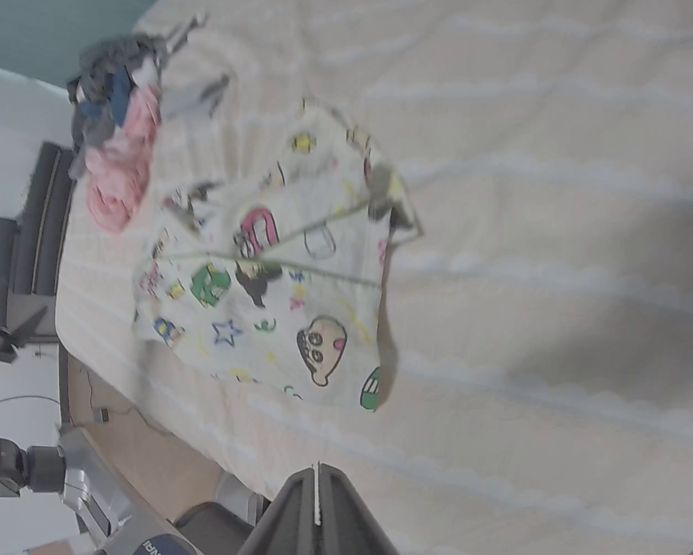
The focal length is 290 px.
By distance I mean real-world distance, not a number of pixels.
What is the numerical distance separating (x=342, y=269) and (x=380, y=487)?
18.0 cm

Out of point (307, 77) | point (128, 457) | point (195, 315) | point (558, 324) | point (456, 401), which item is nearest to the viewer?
point (558, 324)

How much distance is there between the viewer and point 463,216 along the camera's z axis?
0.684 ft

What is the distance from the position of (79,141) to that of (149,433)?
141.6 centimetres

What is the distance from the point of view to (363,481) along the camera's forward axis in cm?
20.4

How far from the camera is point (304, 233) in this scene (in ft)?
0.737

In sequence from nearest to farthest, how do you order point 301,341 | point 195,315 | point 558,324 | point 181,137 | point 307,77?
point 558,324 → point 301,341 → point 195,315 → point 307,77 → point 181,137

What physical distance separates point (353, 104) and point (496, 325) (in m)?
0.235

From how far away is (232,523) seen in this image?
0.292 m

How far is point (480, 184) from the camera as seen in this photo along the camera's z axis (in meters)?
0.205

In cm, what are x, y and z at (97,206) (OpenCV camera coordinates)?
(-45.5, -15.3, 41.4)

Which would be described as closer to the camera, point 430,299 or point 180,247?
point 430,299

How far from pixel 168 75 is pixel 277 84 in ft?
1.393

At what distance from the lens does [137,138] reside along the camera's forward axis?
427 millimetres

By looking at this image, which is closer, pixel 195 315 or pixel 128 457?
pixel 195 315

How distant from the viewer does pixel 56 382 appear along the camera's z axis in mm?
1705

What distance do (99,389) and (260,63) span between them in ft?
7.552

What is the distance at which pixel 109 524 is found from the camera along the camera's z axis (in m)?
0.215

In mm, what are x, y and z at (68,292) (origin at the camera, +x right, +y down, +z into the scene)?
(-862, 14, 648)

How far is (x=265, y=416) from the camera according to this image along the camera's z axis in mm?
256

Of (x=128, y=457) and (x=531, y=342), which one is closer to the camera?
(x=531, y=342)

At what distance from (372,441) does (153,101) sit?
0.659m

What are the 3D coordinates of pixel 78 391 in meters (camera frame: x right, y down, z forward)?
(-2.333, 0.919, 1.699)
